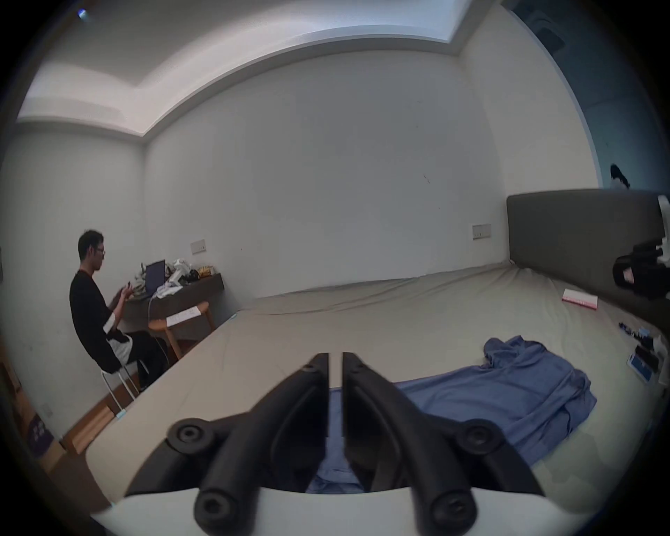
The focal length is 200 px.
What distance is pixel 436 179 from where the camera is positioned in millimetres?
1125

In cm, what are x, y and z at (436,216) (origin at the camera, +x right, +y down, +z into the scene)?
(67.3, -34.7, 118.0)

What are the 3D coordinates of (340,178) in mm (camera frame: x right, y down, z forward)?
(30, -583, 1192)

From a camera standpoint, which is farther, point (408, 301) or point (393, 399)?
point (408, 301)

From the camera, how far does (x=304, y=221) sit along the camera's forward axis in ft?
4.185

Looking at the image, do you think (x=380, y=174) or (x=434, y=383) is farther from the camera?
(x=380, y=174)

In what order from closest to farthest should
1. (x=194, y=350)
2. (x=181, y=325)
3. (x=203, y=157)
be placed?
(x=194, y=350), (x=181, y=325), (x=203, y=157)

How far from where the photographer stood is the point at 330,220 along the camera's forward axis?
1.258 metres

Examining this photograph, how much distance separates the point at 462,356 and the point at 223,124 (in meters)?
2.034

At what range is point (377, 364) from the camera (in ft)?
1.807

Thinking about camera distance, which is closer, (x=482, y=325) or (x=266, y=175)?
(x=482, y=325)

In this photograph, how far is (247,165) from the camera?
4.000 ft

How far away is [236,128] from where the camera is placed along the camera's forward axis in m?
1.154

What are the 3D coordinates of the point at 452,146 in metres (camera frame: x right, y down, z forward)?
(0.819, -0.859, 1.052)

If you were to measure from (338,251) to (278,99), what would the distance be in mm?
1245

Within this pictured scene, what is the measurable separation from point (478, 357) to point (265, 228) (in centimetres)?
137.0

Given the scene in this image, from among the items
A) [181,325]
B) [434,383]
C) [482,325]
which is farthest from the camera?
[181,325]

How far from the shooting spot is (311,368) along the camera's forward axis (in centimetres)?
8.7

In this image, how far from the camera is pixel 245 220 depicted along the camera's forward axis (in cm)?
131.3

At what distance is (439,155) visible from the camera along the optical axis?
3.552 ft

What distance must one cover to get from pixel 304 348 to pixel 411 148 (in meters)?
1.323

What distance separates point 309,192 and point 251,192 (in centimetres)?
43.5

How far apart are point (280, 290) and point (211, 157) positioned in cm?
121.7
